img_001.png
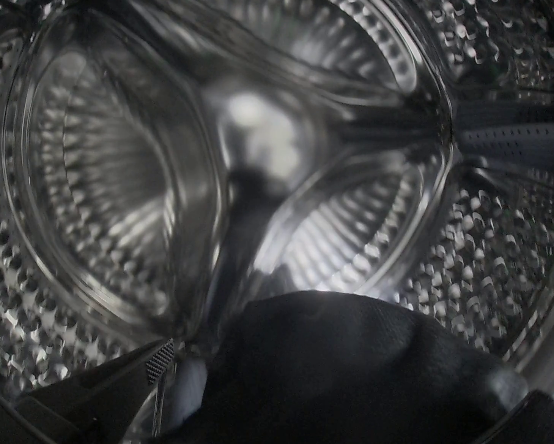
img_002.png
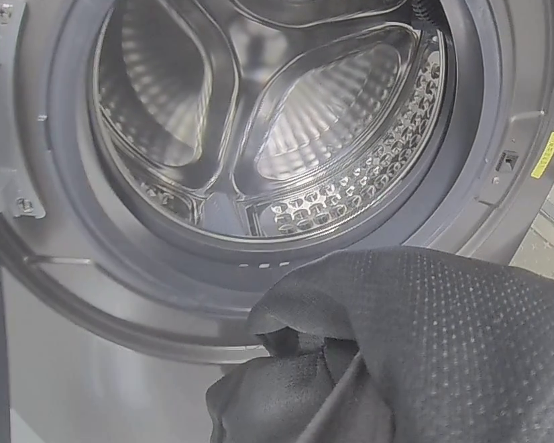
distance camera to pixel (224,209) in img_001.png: 15.0 centimeters
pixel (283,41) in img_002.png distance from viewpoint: 43.5 centimeters
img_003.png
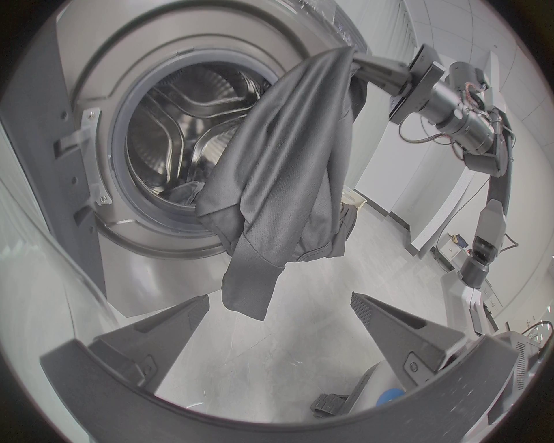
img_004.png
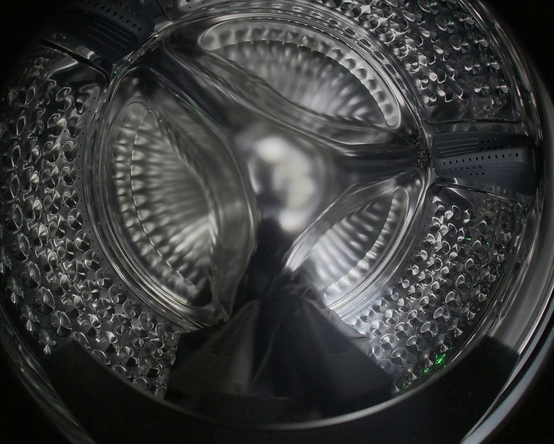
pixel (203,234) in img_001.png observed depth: 15.3 centimeters
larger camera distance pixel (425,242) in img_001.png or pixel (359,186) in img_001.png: pixel (425,242) in img_001.png
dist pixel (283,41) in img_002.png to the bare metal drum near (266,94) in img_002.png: 8.0 centimeters
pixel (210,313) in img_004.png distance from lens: 18.3 centimeters
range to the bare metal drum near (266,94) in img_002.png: 48.5 centimeters
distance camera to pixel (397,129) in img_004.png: 15.9 centimeters
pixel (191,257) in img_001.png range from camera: 16.0 centimeters
